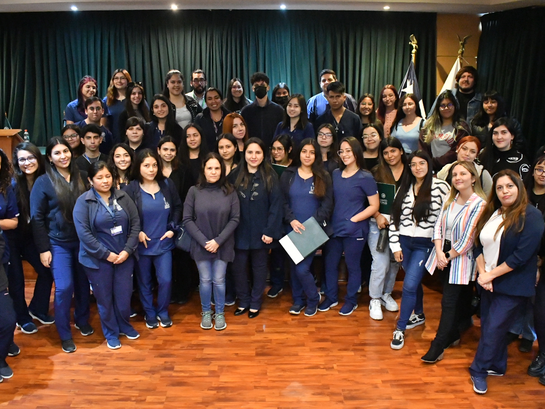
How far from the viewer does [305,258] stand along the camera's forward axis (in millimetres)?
4240

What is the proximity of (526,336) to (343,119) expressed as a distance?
246 centimetres

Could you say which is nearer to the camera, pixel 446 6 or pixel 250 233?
pixel 250 233

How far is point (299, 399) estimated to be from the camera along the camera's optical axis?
10.6 feet

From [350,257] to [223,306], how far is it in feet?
3.84

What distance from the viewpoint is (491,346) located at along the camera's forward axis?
10.7ft

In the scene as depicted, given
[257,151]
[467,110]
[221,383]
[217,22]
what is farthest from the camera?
[217,22]

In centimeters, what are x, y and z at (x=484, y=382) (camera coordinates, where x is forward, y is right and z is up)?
(329, 143, -120)

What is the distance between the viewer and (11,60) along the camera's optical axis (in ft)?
23.3

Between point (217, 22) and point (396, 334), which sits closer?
point (396, 334)

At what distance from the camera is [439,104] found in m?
4.68

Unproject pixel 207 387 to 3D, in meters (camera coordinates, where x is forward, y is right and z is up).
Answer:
(3.36, -0.44, -1.25)

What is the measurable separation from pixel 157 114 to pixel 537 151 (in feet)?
11.0

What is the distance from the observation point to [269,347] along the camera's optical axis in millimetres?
3875

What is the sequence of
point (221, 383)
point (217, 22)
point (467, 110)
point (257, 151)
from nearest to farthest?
1. point (221, 383)
2. point (257, 151)
3. point (467, 110)
4. point (217, 22)

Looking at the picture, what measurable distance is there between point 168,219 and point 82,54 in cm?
422

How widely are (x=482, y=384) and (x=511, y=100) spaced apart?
150 inches

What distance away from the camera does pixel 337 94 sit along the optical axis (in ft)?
15.4

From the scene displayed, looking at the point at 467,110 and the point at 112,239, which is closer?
the point at 112,239

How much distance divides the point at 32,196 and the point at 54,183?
7.3 inches

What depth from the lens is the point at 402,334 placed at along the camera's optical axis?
387cm

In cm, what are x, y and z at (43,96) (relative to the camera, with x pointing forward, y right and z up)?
(729, -330, 155)

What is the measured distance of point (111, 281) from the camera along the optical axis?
149 inches
